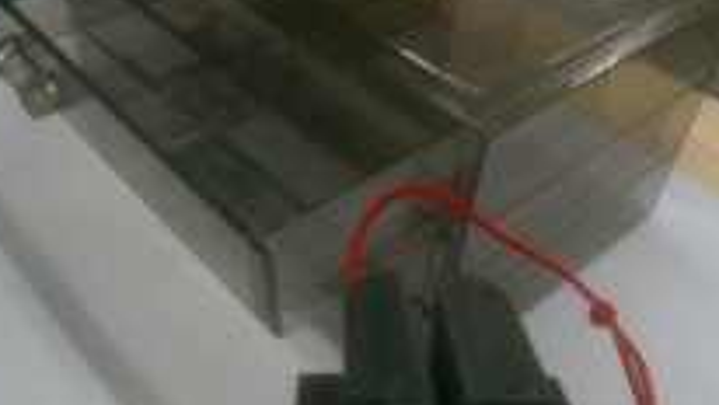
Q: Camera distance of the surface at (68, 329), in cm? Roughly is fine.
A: 26
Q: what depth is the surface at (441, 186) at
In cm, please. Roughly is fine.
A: 19
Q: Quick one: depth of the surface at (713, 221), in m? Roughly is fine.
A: 0.32
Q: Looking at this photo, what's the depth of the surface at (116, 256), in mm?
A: 291
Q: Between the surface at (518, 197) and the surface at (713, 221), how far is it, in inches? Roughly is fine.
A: 6
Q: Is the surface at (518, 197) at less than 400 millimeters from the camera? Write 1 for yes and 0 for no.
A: 1
